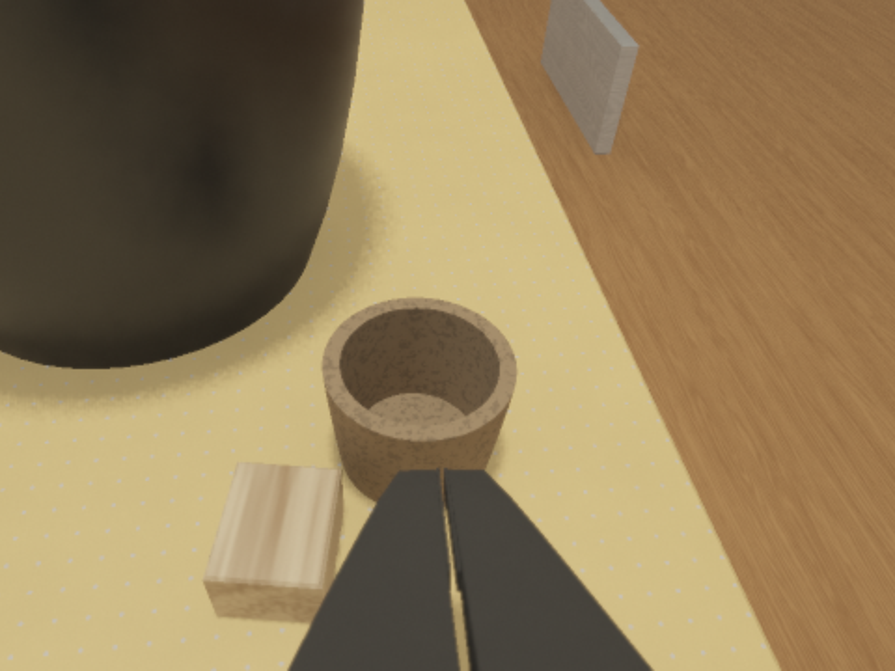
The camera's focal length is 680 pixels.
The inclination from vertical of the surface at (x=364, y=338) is 4°.
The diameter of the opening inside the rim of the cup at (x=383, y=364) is 0.044 m.
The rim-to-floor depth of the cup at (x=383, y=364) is 0.035 m.
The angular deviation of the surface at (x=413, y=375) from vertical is 6°.
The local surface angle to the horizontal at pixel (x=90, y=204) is 82°.
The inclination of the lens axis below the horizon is 44°.
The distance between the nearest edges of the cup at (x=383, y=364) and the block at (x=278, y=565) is 0.005 m.
